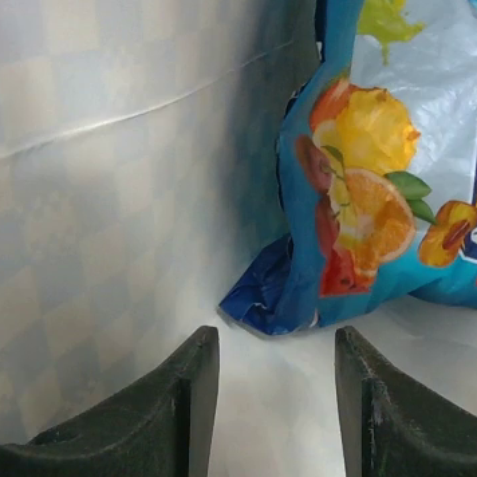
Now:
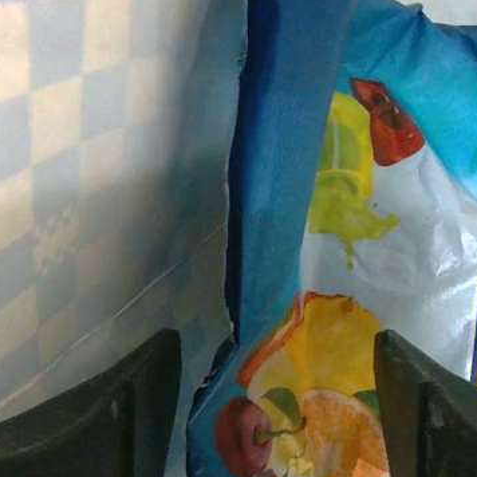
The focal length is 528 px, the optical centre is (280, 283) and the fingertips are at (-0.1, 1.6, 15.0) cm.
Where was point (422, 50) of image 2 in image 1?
out of view
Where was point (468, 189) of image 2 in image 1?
[476, 7]
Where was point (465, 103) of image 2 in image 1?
out of view
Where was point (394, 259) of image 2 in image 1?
[421, 56]
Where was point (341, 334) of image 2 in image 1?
[377, 120]
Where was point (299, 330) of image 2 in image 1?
[345, 113]
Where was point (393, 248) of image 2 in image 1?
[419, 48]
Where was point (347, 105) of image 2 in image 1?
out of view
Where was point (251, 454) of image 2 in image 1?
[318, 176]
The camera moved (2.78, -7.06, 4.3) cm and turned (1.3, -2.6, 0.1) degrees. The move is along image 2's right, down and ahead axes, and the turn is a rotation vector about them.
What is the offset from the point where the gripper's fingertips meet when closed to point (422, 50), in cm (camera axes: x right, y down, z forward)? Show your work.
In image 1: out of view, so can't triangulate
Depth ≈ 14.0 cm
Right of the camera = (x − centre x) × depth ÷ focal length = (422 − 280) × 14.0 ÷ 528 = 3.8 cm
Down from the camera = (y − centre y) × depth ÷ focal length = (50 − 283) × 14.0 ÷ 528 = -6.2 cm
From the fingertips = (right, down, depth) − fingertips = (3.8, -6.2, 14.0) − (-0.1, 1.6, 15.0) = (3.9, -7.8, -1.0) cm
Is that point where the fingertips would close? no
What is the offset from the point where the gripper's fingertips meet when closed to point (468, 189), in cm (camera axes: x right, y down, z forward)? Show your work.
In image 1: (476, 7)
Lens distortion: small
With the camera's turn undone = (476, 7) rotated by (-1.3, 2.6, -0.1) degrees = (501, 17)
Disparity in y = 17 − 189 = -172 px
Pixels from centre = 17 − 283 = -266 px
Depth = (focal length × move down − pixels from centre × move ahead) ÷ disparity = (528 × (-7.06) − (-266) × 4.3) ÷ (-172) = (-3727.68 − (-1143.8)) ÷ (-172) = -2583.88 ÷ (-172) = 15.0 cm
Right of the camera = (x − centre x) × depth ÷ focal length = (468 − 280) × 15.0 ÷ 528 = 5.3 cm
Down from the camera = (y − centre y) × depth ÷ focal length = (189 − 283) × 15.0 ÷ 528 = -2.7 cm
From the fingertips = (right, down, depth) − fingertips = (5.3, -2.7, 15.0) − (-0.1, 1.6, 15.0) = (5.4, -4.3, 0.0) cm
Is that point where the fingertips would close? no
